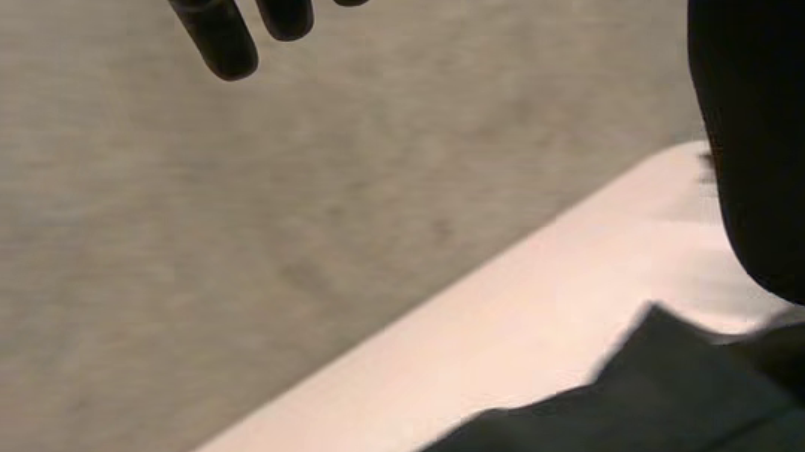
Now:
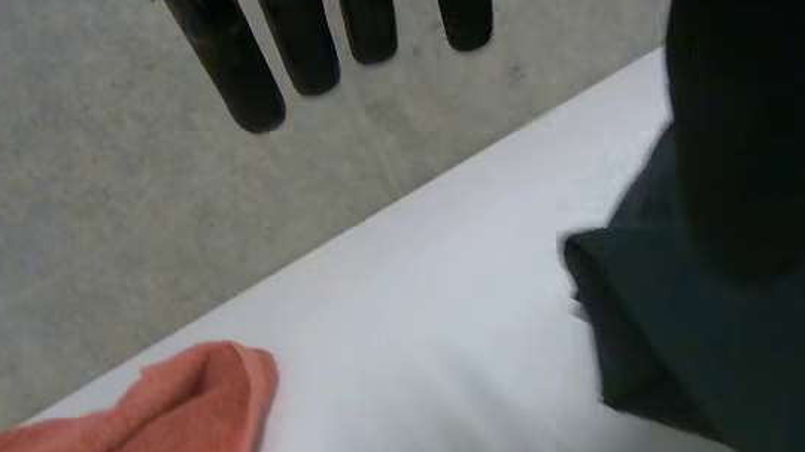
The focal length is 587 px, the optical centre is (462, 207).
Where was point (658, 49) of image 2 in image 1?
[584, 202]
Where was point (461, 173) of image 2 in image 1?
[385, 341]
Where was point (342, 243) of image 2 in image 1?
[247, 430]
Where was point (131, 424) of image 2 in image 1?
out of view
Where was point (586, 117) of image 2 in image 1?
[517, 276]
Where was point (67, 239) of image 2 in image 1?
out of view
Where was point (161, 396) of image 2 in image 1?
out of view
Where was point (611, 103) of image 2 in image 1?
[542, 261]
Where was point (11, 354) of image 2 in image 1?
out of view
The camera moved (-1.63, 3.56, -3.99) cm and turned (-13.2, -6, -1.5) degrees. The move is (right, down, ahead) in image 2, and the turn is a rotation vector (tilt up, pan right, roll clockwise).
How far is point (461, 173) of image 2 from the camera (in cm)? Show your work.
Match in image 1: (385, 341)
Lens distortion: small
Without the rotation = (385, 341) rotated by (13.2, 6, 1.5) degrees = (447, 202)
Parallax in y = 202 − 173 = 29 px
Pixels from centre = 202 − 207 = -5 px
Depth = (focal length × move down − pixels from centre × move ahead) / parallax = (587 × 3.56 − (-5) × (-3.99)) / 29 = (2089.72 − 19.95) / 29 = 2069.77 / 29 = 71.4 cm
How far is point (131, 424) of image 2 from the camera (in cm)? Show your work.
Match in image 1: out of view, so can't triangulate
Depth by eye ≈ 36.6 cm
